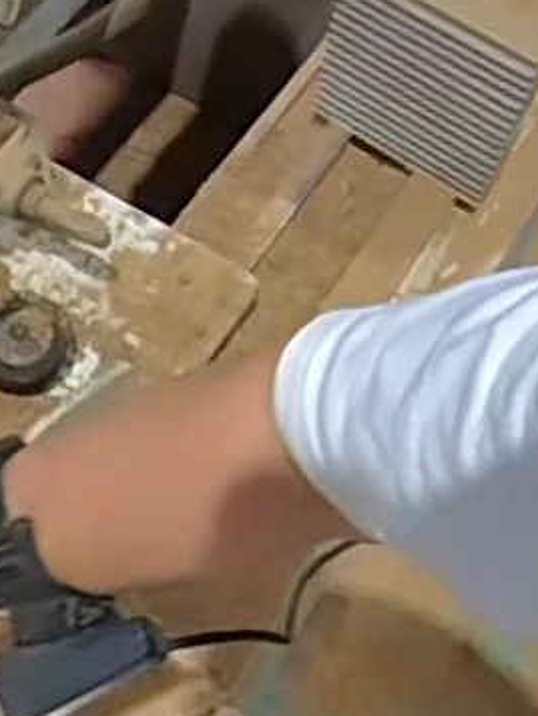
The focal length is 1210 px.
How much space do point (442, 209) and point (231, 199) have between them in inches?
7.44

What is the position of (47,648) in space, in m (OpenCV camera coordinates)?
(-0.090, 0.118, 0.490)

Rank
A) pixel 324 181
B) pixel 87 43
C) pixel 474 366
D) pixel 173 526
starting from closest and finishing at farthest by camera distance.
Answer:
1. pixel 474 366
2. pixel 173 526
3. pixel 87 43
4. pixel 324 181

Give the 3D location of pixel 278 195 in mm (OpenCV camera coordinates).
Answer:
(8, -144, 1066)

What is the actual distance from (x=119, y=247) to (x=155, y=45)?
808mm

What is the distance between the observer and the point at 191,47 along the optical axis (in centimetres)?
172.7

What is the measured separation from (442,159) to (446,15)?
160 mm

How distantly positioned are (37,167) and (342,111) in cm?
30.3

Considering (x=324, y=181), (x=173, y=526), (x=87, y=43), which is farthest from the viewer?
(x=324, y=181)

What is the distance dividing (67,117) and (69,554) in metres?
1.432

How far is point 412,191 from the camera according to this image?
1.085 metres

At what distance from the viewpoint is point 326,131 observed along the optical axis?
1.092 meters

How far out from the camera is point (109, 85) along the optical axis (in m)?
1.781

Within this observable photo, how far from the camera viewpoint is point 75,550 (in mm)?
475

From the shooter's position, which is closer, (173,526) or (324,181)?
(173,526)

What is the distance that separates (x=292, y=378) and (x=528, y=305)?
94 millimetres

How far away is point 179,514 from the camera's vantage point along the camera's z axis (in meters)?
0.450

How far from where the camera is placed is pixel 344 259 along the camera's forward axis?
3.430ft

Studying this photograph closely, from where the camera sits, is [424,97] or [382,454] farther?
[424,97]

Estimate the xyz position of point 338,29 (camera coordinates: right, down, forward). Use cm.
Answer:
(5.8, -27.6, 101.1)

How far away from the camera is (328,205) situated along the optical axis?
1076mm

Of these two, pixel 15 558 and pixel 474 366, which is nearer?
pixel 474 366

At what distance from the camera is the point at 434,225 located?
1077 mm
